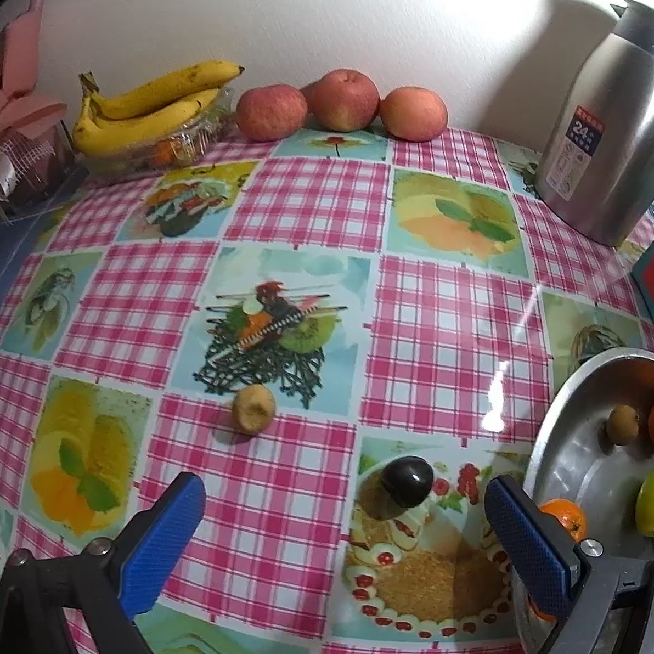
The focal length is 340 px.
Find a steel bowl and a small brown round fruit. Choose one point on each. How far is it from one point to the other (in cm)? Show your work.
Steel bowl: pixel (575, 463), depth ≈ 17.1 cm
Small brown round fruit: pixel (255, 401), depth ≈ 16.7 cm
Gap in the image plane ≈ 19.6 cm
Depth gap = 17.1 − 16.7 = 0.4 cm
Total distance = √(gap in the image plane² + depth gap²) = √(19.6² + 0.4²) = 19.6 cm
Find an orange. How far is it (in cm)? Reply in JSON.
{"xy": [569, 516], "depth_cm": 13.5}
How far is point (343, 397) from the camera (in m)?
0.190
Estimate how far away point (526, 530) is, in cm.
7.6
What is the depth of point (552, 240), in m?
0.240
